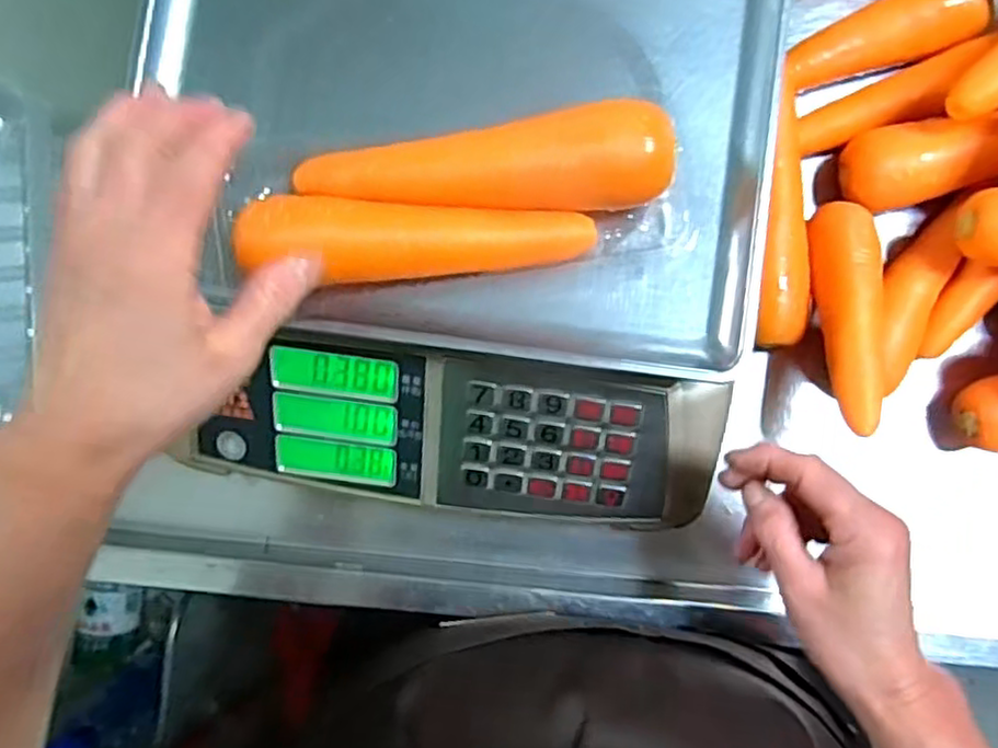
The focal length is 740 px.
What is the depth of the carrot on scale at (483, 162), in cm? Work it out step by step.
Opposite edges: (302, 162), (677, 160)
Physical size ~ 19.2 cm
Size in pixels = sqrt((677 - 302)**2 + (162 - 160)**2) = 375 px
Distance = focal length * physical size / size in pixels = 740 * 19.2 / 375 = 37.9 cm
